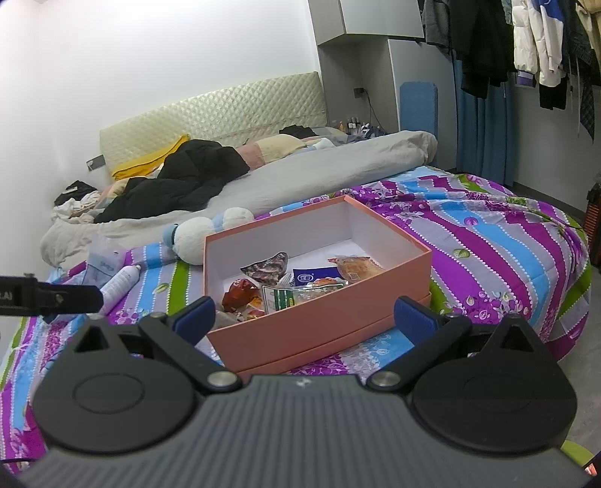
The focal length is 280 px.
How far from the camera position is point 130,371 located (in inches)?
1.94

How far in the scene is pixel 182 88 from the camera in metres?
1.785

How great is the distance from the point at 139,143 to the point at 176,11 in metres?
1.134

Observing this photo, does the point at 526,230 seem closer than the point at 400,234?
No

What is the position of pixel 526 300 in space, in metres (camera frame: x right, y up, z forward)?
(0.428, -0.130, 0.401)

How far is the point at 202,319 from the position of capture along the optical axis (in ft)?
0.357

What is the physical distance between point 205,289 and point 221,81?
198.2 centimetres

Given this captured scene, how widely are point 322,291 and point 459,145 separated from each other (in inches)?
97.94

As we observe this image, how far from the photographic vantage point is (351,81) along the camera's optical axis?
2.139 m

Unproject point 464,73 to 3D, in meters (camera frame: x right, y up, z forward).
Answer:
(0.892, 0.893, 1.187)

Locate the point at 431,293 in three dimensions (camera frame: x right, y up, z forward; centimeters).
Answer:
(21.2, -10.1, 42.6)

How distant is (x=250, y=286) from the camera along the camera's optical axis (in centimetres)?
49.5

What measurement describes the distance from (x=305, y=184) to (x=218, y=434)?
892 millimetres

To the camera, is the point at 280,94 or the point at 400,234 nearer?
the point at 400,234

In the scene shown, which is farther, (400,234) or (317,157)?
(317,157)

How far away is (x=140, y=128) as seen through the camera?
5.638 ft

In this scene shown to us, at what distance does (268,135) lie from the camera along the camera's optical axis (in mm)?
2055

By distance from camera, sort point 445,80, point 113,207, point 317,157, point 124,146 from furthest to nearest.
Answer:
point 445,80, point 124,146, point 317,157, point 113,207

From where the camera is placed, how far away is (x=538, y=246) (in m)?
0.484

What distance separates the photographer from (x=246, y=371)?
1.160 ft

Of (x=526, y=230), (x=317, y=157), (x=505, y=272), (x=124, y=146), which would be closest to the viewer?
(x=505, y=272)

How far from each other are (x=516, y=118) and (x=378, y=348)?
7.829ft

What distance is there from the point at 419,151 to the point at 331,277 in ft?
2.773
